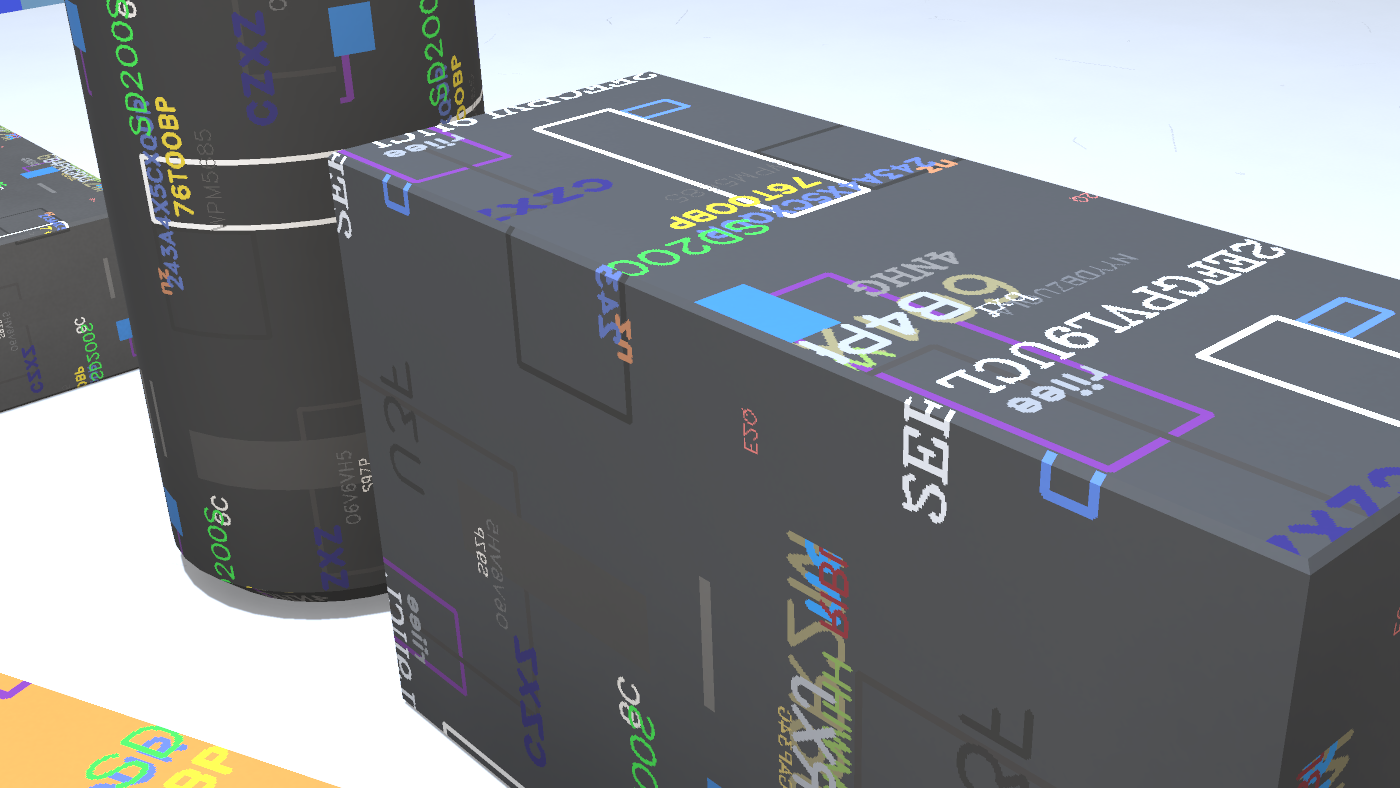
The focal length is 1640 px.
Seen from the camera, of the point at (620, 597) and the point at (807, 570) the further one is the point at (620, 597).
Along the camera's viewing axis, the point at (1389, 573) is 138mm out.
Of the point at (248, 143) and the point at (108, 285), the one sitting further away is the point at (108, 285).
